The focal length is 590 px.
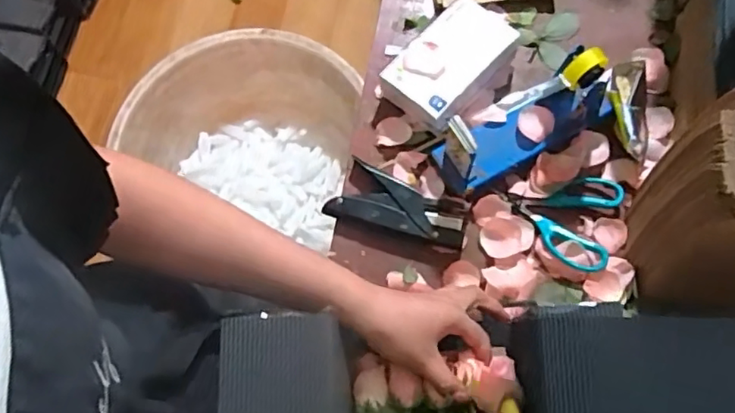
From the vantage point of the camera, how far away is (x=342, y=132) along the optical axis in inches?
58.29

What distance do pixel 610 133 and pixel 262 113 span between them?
40.58 inches

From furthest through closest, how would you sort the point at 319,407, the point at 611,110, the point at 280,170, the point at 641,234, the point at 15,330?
1. the point at 280,170
2. the point at 611,110
3. the point at 641,234
4. the point at 319,407
5. the point at 15,330

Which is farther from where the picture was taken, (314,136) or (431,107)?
(314,136)

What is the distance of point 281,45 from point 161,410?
1043 mm

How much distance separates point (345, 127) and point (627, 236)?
0.94m

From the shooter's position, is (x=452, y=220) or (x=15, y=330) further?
(x=452, y=220)

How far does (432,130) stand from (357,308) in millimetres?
278

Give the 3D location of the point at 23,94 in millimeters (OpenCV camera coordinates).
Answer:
(-147, -48, 258)

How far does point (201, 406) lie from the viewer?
17.76 inches

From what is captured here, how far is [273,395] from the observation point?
44.6 centimetres

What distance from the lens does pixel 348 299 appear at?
1.570ft

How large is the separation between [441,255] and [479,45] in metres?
0.24

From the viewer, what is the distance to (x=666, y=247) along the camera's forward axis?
0.55 m

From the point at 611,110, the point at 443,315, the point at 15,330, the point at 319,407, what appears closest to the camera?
the point at 15,330

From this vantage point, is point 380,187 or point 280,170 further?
point 280,170

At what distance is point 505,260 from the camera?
62.9 cm

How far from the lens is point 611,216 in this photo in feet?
2.10

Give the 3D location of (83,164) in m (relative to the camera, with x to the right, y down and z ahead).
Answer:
(-0.145, -0.022, 0.309)

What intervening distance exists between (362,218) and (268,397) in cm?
24.8

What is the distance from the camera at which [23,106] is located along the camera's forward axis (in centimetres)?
25.9

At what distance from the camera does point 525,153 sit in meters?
0.64

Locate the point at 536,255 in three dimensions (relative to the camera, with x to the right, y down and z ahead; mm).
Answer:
(183, 53, 631)
